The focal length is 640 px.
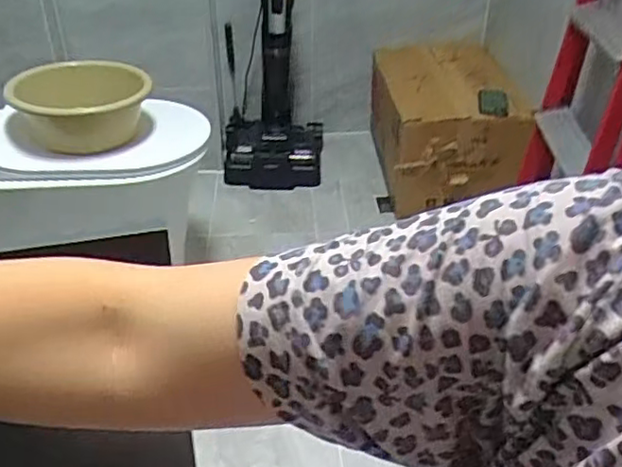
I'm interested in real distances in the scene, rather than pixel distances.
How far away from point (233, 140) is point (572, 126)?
1085 mm

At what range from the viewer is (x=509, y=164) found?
1660 mm

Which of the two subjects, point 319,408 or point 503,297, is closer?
point 503,297

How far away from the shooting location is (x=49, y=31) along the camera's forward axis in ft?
5.484

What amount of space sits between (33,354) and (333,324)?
0.500 ft

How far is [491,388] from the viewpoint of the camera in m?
0.260

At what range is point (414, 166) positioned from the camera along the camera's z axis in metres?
1.649

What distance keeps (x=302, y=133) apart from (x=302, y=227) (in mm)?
406

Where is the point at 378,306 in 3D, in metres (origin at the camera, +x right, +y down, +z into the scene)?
(0.027, 0.030, 0.261)

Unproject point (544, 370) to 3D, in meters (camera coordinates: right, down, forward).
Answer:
(0.082, 0.048, 0.226)

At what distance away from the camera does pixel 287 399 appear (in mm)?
285

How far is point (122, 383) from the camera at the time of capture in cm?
31.3

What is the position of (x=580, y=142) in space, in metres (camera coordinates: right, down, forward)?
(0.535, -0.181, 1.274)

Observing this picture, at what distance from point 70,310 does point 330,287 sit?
13.6 cm

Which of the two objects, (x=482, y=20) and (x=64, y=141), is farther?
(x=482, y=20)

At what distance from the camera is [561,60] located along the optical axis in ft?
4.334

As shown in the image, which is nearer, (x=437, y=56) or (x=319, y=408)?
(x=319, y=408)

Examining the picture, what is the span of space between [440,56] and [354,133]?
400 millimetres

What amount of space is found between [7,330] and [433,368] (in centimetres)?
20.4

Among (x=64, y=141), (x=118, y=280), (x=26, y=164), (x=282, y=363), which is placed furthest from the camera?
(x=26, y=164)

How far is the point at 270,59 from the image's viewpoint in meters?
1.852

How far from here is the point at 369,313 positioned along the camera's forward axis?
0.262 metres

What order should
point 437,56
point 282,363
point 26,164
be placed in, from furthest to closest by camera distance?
point 437,56 → point 26,164 → point 282,363
